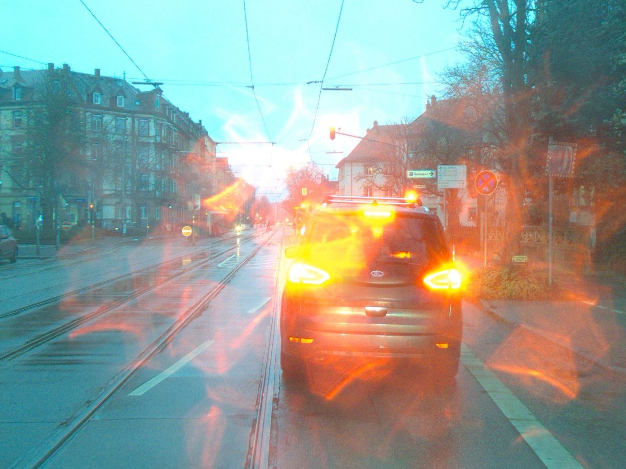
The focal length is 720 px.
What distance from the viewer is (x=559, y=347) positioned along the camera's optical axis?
9724 mm

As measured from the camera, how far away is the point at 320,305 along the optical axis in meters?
6.73

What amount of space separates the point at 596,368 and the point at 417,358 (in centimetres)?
289

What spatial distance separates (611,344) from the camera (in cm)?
968

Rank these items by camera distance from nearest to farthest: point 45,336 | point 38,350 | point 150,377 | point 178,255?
1. point 150,377
2. point 38,350
3. point 45,336
4. point 178,255

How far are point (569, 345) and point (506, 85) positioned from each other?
7.54 metres

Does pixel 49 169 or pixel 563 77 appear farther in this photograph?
pixel 49 169

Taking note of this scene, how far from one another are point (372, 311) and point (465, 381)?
106 centimetres

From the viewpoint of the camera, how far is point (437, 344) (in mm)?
6649

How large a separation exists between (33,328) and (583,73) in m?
16.7

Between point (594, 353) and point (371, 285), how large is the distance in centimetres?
406

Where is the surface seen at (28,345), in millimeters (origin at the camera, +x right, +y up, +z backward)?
(-3639, -1349, -9434)

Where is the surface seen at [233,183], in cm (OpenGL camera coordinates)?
(-535, 326, -4873)

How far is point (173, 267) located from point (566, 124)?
108 ft

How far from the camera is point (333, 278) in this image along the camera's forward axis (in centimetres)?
676

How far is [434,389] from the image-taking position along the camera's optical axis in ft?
21.8

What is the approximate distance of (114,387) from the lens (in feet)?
22.6

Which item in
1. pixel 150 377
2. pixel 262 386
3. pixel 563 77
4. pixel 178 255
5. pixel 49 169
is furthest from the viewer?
pixel 49 169

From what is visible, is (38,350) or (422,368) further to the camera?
(38,350)

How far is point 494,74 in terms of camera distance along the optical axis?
1779 cm

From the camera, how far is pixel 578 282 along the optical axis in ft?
61.7

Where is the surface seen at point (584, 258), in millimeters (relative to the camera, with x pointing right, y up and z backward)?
(8063, -691, -21139)

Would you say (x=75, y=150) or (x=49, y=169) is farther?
(x=49, y=169)
